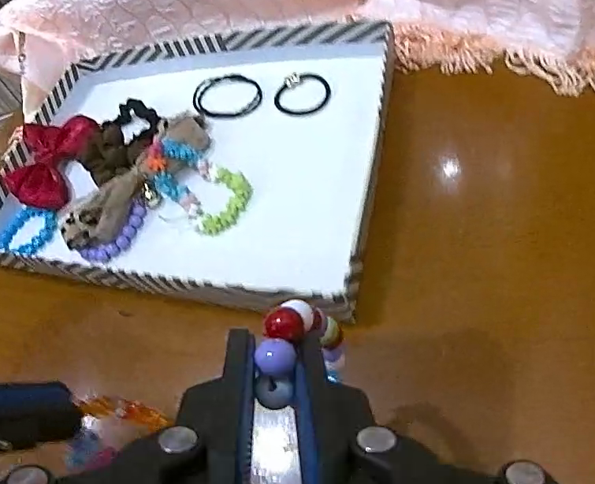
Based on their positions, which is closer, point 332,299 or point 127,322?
point 332,299

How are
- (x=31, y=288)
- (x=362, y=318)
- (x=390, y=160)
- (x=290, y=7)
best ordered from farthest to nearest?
(x=290, y=7) > (x=31, y=288) > (x=390, y=160) > (x=362, y=318)

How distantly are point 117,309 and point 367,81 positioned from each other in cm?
24.9

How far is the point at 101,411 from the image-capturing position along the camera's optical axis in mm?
192

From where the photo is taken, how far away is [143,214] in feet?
1.13

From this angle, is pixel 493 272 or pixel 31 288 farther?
pixel 31 288

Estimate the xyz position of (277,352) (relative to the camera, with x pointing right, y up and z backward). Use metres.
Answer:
(-0.004, -0.025, -0.107)

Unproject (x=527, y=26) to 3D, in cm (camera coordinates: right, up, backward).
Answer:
(18.4, 16.6, -32.3)

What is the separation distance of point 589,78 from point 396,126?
159mm

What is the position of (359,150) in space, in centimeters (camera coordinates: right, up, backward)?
(4.3, 6.2, -32.2)

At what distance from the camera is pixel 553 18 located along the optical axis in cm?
30.1

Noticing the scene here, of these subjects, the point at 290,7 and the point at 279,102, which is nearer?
the point at 279,102

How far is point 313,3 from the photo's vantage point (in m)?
0.40

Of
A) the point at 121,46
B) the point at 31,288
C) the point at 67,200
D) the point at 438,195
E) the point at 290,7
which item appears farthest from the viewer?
the point at 121,46

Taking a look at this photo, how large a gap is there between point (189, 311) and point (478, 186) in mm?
197

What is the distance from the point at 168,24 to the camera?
1.431 feet

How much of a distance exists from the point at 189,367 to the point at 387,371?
0.12m

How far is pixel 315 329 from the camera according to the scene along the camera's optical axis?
0.402 feet

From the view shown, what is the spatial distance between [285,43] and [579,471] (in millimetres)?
367

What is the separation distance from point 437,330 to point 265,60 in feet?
0.90

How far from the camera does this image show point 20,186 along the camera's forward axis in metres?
0.37

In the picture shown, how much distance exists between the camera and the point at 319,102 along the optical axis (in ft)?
1.17

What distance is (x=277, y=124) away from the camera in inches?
14.05
